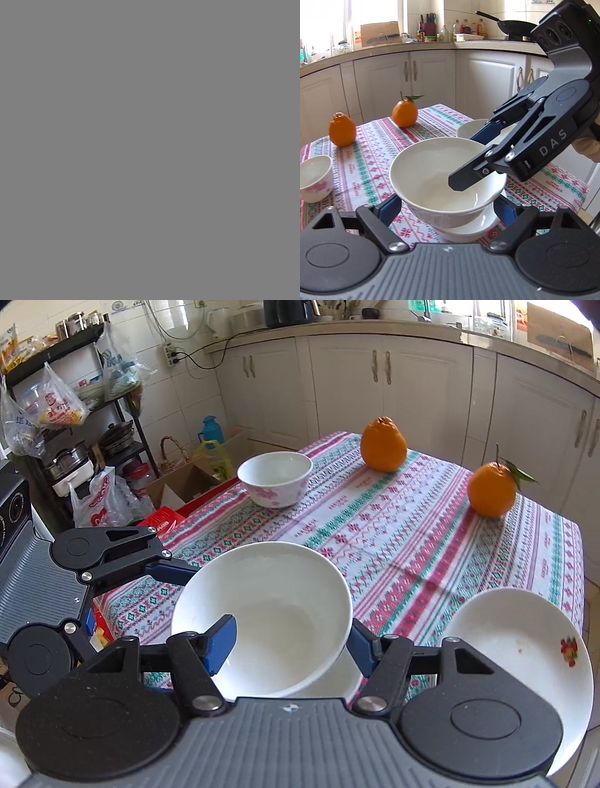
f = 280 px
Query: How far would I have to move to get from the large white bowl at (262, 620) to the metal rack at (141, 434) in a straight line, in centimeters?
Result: 139.9
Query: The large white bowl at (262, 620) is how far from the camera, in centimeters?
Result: 18.1
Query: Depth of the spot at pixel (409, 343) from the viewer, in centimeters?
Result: 73.3
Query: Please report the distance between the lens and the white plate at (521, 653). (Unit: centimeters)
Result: 19.9
